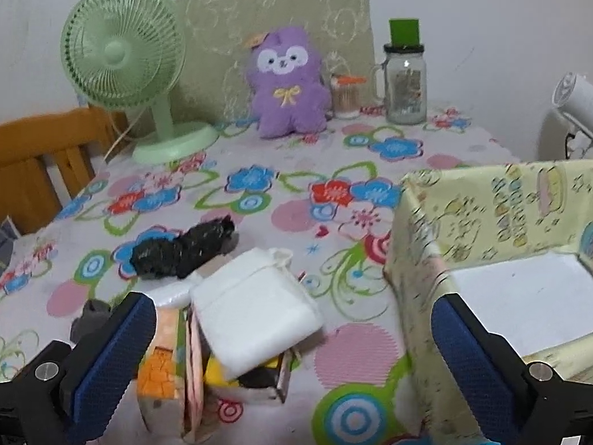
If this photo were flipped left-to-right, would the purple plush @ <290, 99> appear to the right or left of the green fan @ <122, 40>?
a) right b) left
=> b)
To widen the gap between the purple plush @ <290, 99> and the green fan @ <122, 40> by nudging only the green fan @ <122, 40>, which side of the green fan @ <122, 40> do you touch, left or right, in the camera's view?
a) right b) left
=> a)
